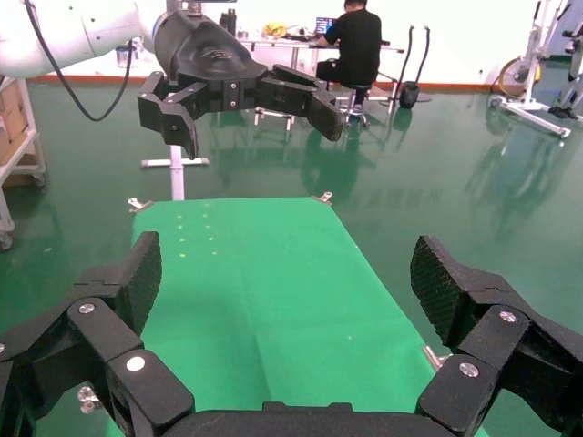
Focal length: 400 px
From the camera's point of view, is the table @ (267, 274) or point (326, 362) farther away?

The table @ (267, 274).

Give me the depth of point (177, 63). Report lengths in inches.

~13.8 in.

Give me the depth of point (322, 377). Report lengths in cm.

~74.0 cm.

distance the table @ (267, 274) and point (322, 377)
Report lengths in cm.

~30.7 cm.

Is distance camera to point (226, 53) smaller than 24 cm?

No.

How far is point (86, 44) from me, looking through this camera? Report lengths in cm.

~52.3 cm.

